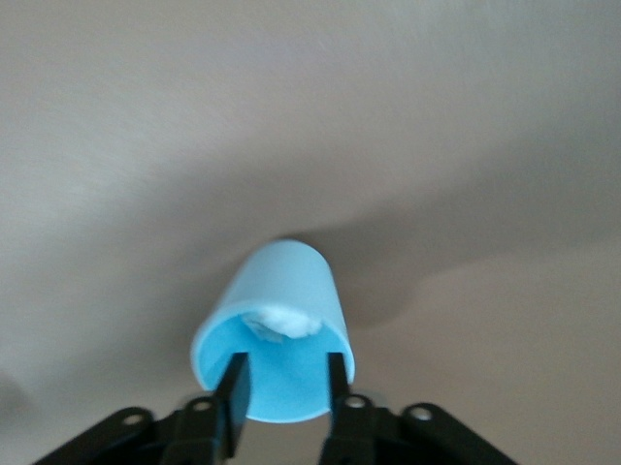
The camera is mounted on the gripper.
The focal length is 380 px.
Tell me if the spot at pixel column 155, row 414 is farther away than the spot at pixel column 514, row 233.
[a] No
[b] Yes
[b]
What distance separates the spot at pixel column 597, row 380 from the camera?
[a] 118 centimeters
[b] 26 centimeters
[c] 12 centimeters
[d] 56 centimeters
[b]
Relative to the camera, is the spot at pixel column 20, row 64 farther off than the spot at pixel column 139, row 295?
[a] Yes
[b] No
[b]
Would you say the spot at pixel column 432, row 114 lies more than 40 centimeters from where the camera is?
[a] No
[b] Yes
[a]
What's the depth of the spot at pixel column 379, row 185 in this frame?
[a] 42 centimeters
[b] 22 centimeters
[b]
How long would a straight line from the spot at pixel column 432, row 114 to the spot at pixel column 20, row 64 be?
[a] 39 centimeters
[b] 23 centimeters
[b]
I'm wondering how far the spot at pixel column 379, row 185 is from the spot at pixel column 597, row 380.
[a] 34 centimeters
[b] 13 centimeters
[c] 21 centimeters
[c]
